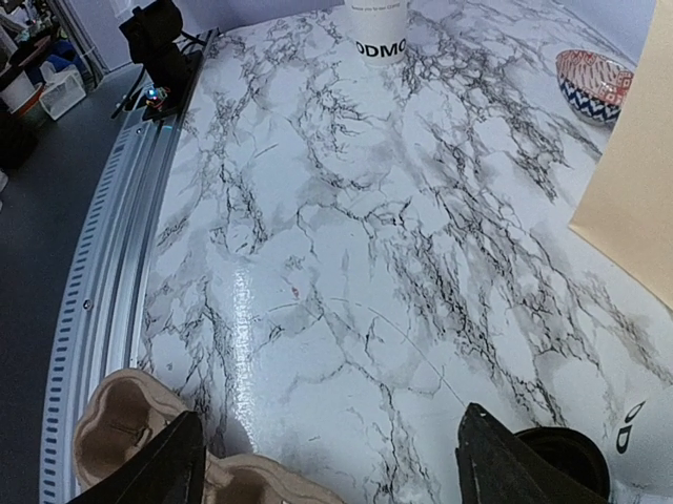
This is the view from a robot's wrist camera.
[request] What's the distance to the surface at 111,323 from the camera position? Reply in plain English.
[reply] Looks like 29.9 cm.
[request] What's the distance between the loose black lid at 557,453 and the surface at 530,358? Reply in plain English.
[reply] 7.5 cm or so.
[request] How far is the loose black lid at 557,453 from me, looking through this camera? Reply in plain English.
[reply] About 15.8 cm.
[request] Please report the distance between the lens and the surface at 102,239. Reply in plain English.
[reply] Somewhere near 36.1 cm.
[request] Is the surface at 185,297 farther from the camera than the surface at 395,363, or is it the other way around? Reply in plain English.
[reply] The surface at 185,297 is the more distant one.
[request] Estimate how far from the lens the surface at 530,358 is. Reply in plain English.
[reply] The surface at 530,358 sits about 21.9 cm away.
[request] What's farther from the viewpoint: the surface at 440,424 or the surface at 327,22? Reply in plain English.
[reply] The surface at 327,22 is further.
